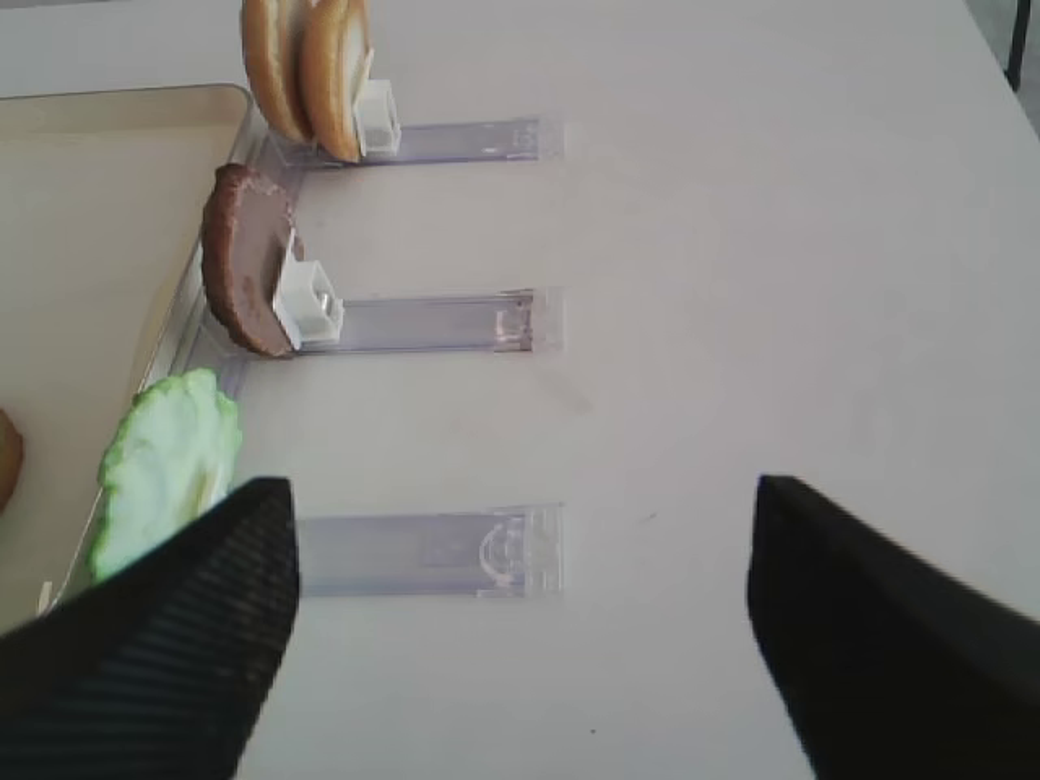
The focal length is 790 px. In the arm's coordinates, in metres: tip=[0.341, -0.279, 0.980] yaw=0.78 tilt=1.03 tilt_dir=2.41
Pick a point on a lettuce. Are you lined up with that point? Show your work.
Lettuce: pixel (164, 463)
Where the gripper would land if lowered straight down: (578, 776)
Error right in the picture ≈ -0.138 m
Error up in the picture ≈ 0.088 m
Picture right, in the arm's axes = (cos(yaw), sin(yaw)) = (cos(0.78), sin(0.78)) = (0.711, 0.703)
Picture up, in the arm's axes = (-sin(yaw), cos(yaw)) = (-0.703, 0.711)
Move = error right × picture right + error up × picture up = -0.138 × (0.711, 0.703) + 0.088 × (-0.703, 0.711) = (-0.160, -0.034) m
New position = tip + move = (0.341, -0.279) + (-0.160, -0.034) = (0.181, -0.313) m
Length of the move = √((-0.160)² + (-0.034)²) = 0.164 m
Lined up (within 0.02 m)? 0.164 ≥ 0.02, so no
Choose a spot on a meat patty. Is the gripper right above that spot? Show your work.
Meat patty: pixel (246, 281)
Where the gripper would land if lowered straight down: (578, 776)
Error right in the picture ≈ -0.135 m
Error up in the picture ≈ 0.187 m
Picture right, in the arm's axes = (cos(yaw), sin(yaw)) = (cos(0.78), sin(0.78)) = (0.711, 0.703)
Picture up, in the arm's axes = (-sin(yaw), cos(yaw)) = (-0.703, 0.711)
Move = error right × picture right + error up × picture up = -0.135 × (0.711, 0.703) + 0.187 × (-0.703, 0.711) = (-0.227, 0.038) m
New position = tip + move = (0.341, -0.279) + (-0.227, 0.038) = (0.114, -0.241) m
Length of the move = √((-0.227)² + 0.038²) = 0.230 m
Lined up (within 0.02 m)? 0.230 ≥ 0.02, so no
